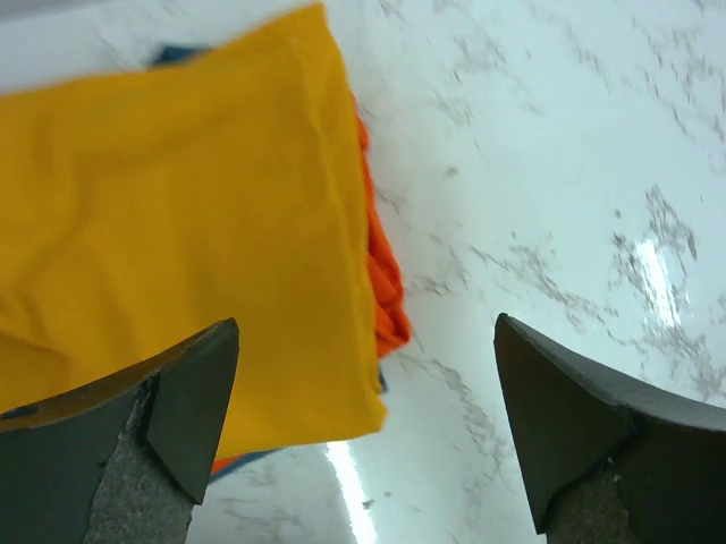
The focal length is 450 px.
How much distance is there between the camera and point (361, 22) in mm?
304

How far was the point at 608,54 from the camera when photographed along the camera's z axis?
12.57 inches

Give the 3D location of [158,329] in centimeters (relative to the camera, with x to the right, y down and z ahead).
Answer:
(-10.2, 2.7, 21.3)

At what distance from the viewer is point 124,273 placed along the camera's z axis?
21.0 cm

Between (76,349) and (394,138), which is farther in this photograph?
(394,138)

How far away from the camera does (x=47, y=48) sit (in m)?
0.287

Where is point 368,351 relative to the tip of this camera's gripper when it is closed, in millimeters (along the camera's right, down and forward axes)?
(1, 21, 77)

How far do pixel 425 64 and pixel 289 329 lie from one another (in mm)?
210

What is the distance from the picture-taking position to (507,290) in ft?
1.018

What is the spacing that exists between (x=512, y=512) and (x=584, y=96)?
300mm

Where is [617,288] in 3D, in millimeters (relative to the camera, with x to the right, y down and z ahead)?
(178, 11, 317)

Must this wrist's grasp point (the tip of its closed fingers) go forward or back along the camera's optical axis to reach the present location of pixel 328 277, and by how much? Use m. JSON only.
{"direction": "forward", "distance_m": 0.068}

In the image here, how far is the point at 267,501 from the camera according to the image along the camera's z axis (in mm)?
294

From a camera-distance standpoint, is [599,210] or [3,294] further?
[599,210]

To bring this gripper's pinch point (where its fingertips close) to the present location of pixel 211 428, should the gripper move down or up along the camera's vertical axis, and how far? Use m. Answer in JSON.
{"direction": "down", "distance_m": 0.025}

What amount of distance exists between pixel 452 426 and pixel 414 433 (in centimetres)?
2.6

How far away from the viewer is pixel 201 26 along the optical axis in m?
0.295

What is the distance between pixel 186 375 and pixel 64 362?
0.465 feet

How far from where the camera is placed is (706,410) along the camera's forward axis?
0.075 m

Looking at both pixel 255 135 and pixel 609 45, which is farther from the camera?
pixel 609 45

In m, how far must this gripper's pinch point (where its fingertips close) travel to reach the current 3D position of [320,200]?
0.091

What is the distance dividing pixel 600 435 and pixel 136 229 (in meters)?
0.209

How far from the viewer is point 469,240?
0.308 m

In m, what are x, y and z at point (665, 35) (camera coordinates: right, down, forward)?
(0.217, -0.175, 0.323)

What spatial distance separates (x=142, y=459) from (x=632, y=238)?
0.335 metres
